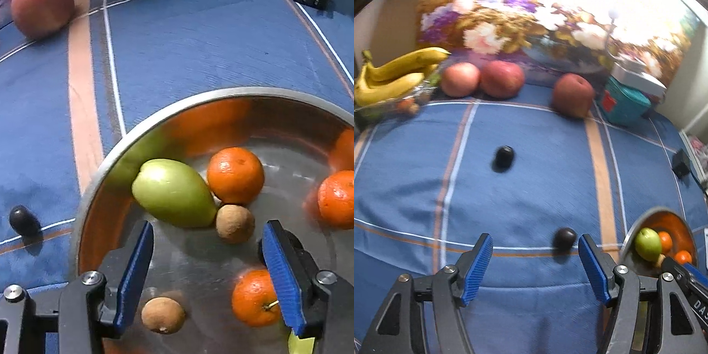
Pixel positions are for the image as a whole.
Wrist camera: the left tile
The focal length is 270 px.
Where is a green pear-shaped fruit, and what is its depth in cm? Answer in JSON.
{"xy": [174, 192], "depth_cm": 15.2}
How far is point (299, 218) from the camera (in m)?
0.17
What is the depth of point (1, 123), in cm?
21.8
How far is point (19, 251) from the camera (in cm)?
17.6
